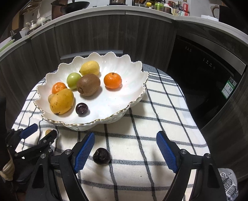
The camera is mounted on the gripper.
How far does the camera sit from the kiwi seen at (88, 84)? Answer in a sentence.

The kiwi seen at (88, 84) sits 0.202 m from the camera.

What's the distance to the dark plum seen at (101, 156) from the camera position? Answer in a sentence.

From where the picture was taken, the dark plum seen at (101, 156) is about 0.130 m away.

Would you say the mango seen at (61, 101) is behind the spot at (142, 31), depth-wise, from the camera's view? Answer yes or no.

no

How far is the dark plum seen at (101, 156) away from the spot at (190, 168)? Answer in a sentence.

The distance of the dark plum seen at (101, 156) from the spot at (190, 168) is about 0.122 m.

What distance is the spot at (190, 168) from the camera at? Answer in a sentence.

Relative to the camera, the spot at (190, 168) sits at a depth of 0.049 m.

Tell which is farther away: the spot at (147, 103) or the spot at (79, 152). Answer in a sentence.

Measured from the camera, the farther of the spot at (147, 103) and the spot at (79, 152) is the spot at (147, 103).

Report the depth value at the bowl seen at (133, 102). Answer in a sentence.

Seen from the camera, the bowl seen at (133, 102) lies at a depth of 0.154 m.

